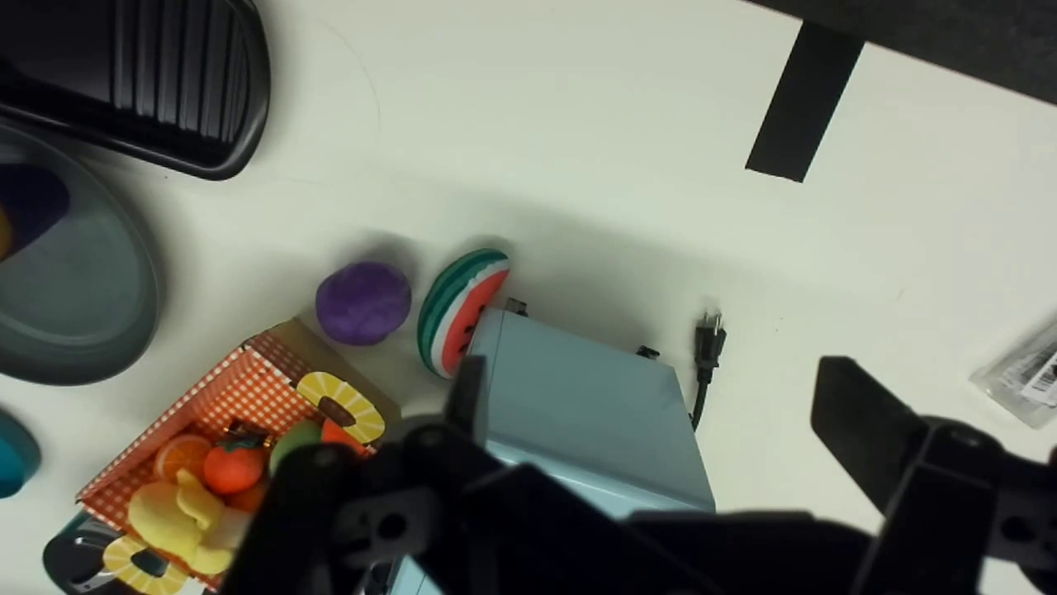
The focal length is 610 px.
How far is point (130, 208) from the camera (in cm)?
53.6
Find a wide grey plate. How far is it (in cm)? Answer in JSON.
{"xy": [73, 290], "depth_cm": 56.5}
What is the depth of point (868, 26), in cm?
46.1
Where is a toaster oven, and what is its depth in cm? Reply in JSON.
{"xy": [585, 396], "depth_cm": 45.2}
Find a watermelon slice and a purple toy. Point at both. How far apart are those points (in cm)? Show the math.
Watermelon slice: at (462, 311), depth ≈ 51.4 cm
Purple toy: at (362, 302), depth ≈ 49.8 cm
Gap across the image ≈ 8.1 cm
Depth gap = 51.4 - 49.8 = 1.6 cm
Total distance = √(gap across the image² + depth gap²) = √(8.1² + 1.6²) = 8.3 cm
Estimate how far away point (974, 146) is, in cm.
48.2
